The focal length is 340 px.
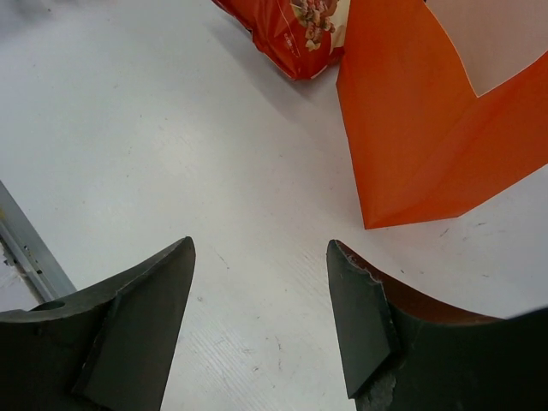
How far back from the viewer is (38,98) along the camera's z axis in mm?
489

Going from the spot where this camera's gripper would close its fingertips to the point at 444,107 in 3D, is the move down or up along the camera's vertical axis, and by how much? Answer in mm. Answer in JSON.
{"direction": "up", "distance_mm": 70}

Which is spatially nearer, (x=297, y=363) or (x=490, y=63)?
(x=490, y=63)

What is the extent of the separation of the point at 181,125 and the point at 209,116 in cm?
4.1

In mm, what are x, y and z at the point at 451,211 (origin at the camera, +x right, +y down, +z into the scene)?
(192, 1, 361)

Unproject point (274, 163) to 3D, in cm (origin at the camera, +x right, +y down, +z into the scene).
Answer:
(0.0, -6.1, 43.3)

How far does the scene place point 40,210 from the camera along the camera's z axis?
439mm

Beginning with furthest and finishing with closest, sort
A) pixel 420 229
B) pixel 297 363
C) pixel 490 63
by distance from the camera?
pixel 420 229
pixel 297 363
pixel 490 63

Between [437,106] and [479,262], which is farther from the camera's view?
[479,262]

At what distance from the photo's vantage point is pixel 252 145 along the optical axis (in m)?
0.44

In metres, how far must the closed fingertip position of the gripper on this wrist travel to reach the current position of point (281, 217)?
0.26

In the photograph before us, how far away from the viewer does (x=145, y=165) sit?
44.6 cm

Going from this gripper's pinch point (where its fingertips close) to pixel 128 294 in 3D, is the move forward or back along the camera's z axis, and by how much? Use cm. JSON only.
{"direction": "back", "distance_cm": 6.4}

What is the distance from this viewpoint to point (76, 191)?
0.44 meters

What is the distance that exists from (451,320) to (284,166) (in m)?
0.38

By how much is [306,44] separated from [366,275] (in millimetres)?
365

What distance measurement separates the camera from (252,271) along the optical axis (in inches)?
15.63

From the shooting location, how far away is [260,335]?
0.38 metres

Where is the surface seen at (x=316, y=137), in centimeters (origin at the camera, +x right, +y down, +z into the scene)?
(5.5, -9.6, 43.9)

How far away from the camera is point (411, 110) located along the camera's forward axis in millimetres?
213

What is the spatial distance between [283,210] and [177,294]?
29.3cm

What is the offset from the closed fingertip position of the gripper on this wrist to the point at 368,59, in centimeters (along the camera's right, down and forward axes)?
(8.8, -14.7, 13.9)

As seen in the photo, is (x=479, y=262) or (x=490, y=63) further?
(x=479, y=262)

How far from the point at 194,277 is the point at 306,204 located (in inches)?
6.38

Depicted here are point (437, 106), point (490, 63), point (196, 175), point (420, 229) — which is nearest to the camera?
point (437, 106)

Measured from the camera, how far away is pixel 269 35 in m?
0.38

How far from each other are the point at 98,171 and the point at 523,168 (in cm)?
46.8
